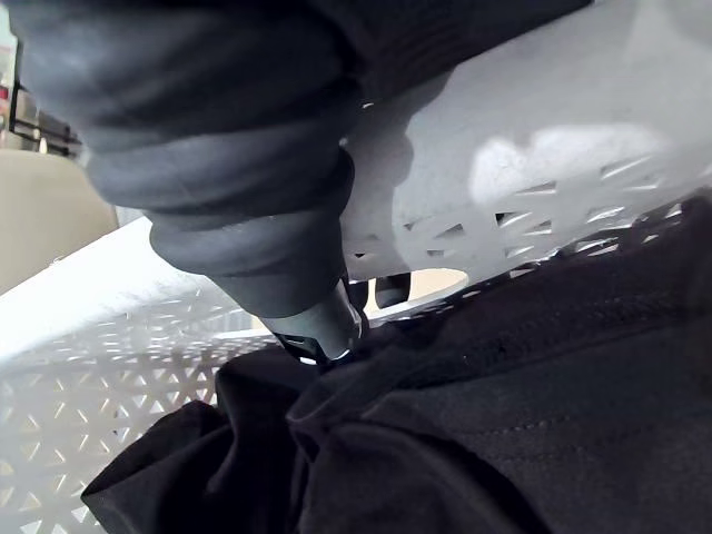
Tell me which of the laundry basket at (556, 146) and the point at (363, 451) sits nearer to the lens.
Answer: The laundry basket at (556, 146)
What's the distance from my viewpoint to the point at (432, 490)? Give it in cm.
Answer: 10.1 centimeters
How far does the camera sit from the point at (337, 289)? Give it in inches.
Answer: 3.0 inches
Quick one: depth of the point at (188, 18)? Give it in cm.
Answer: 3.4 centimeters
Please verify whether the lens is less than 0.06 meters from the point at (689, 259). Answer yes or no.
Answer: No
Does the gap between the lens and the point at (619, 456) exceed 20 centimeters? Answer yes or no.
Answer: No
